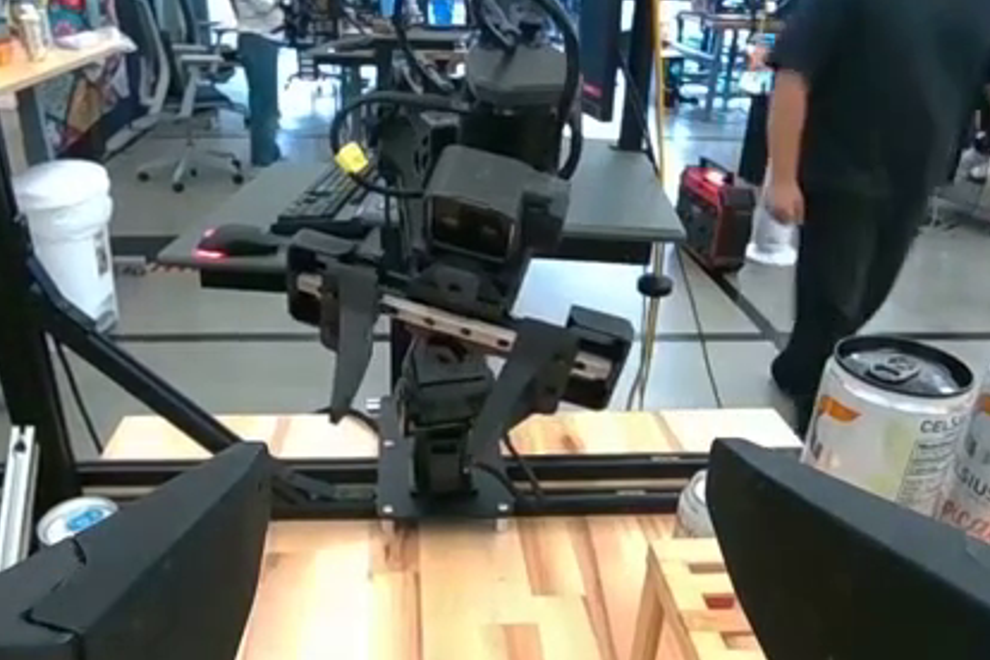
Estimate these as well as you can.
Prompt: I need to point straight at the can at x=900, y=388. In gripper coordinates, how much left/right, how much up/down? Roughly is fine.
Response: Right: 19 centimetres; down: 8 centimetres.

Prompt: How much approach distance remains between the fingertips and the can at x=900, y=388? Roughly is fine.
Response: 20 centimetres.

